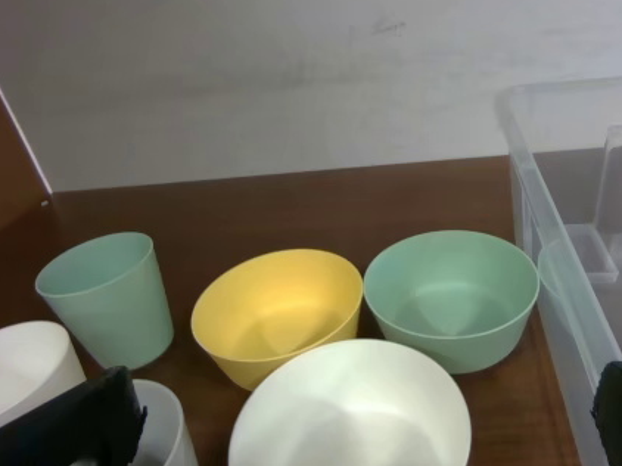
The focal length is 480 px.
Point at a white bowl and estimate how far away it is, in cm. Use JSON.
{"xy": [353, 419], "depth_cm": 28.3}
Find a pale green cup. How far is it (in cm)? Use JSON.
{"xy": [100, 288], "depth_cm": 30.4}
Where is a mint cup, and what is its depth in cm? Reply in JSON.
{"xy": [451, 280], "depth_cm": 38.7}
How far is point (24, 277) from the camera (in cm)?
49.8
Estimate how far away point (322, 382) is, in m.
0.28
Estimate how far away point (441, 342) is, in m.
0.28
